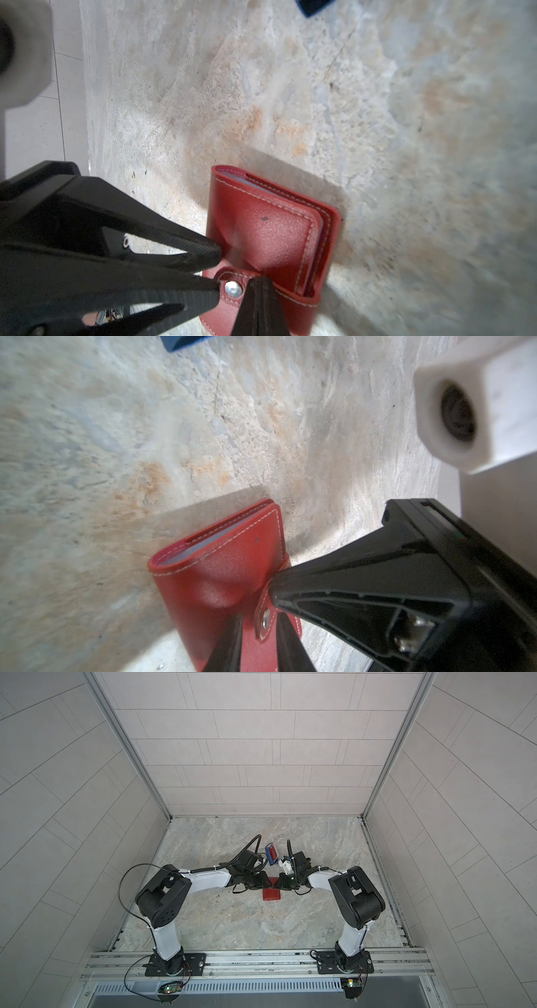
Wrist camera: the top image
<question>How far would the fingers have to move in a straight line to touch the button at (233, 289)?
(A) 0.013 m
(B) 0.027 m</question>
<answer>(A) 0.013 m</answer>
